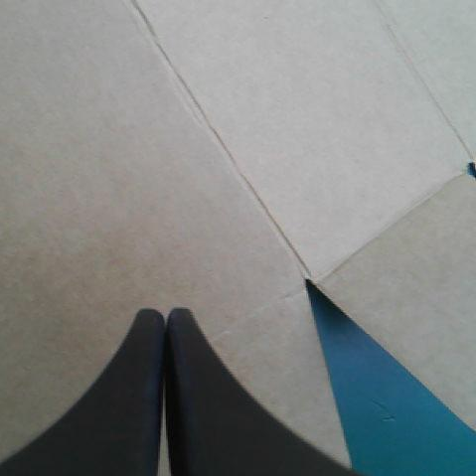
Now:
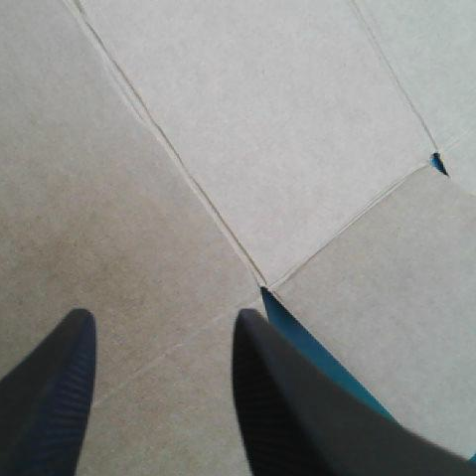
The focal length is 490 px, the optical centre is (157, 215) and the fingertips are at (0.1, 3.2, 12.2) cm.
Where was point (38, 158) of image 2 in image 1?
[108, 155]
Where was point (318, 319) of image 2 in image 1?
[361, 308]
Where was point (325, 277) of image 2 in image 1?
[367, 271]
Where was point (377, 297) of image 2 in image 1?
[417, 288]
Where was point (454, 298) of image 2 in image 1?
out of view
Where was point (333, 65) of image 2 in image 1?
[372, 82]
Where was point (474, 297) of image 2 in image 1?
out of view
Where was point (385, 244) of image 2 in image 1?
[424, 242]
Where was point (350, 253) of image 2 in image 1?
[391, 250]
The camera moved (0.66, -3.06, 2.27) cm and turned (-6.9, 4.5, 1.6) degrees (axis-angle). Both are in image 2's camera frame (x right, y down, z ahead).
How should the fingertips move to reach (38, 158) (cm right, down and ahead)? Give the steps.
Match in image 1: (108, 155)
Lens distortion: small
Corrected for the turn = (108, 155) rotated by (6.9, -4.5, -1.6) degrees = (65, 95)
Disparity in y = 95 - 158 = -63 px
Pixels from centre = 95 - 215 = -120 px
Depth = (focal length · move down - pixels from centre · move ahead) / disparity = (490 · (-3.06) - (-120) · 2.27) / (-63) = (-1499.4 - (-272.4)) / (-63) = -1227 / (-63) = 19.5 cm
Right of the camera = (x - centre x) · depth / focal length = (38 - 157) · 19.5 / 490 = -4.7 cm
Down from the camera = (y - centre y) · depth / focal length = (158 - 215) · 19.5 / 490 = -2.3 cm
Offset = (right, down, depth) - fingertips = (-4.7, -2.3, 19.5) - (0.1, 3.2, 12.2) = (-4.8, -5.5, 7.3) cm
Between the fingers? no
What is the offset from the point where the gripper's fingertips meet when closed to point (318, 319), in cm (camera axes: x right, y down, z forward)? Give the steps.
Match in image 1: (361, 308)
Lens distortion: small
Corrected for the turn = (361, 308) rotated by (6.9, -4.5, -1.6) degrees = (316, 241)
Disparity in y = 241 - 319 = -78 px
Pixels from centre = 241 - 215 = 26 px
Depth = (focal length · move down - pixels from centre · move ahead) / disparity = (490 · (-3.06) - 26 · 2.27) / (-78) = (-1499.4 - 59.02) / (-78) = -1558.42 / (-78) = 20.0 cm
Right of the camera = (x - centre x) · depth / focal length = (318 - 157) · 20.0 / 490 = 6.6 cm
Down from the camera = (y - centre y) · depth / focal length = (319 - 215) · 20.0 / 490 = 4.2 cm
Offset = (right, down, depth) - fingertips = (6.6, 4.2, 20.0) - (0.1, 3.2, 12.2) = (6.5, 1.0, 7.8) cm
Between the fingers? no
